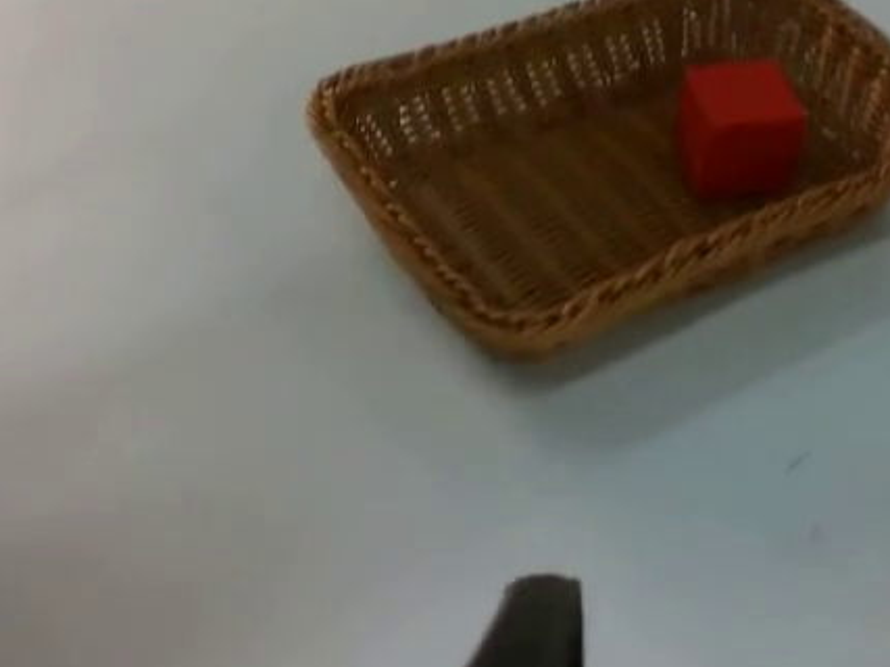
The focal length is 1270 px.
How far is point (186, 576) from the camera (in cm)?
49.0
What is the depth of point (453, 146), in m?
0.65
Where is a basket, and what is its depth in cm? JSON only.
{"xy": [507, 155], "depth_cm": 65.4}
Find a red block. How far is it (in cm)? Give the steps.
Position in the image: (738, 115)
Edges: (736, 61), (747, 194)
Size in the image = √((747 − 736)² + (194 − 61)²) = 133 px
True size ≈ 6.6 cm
Distance = focal length × true size / size in the image = 1270 × 6.6 / 133 = 63.0 cm
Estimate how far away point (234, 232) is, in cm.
61.8
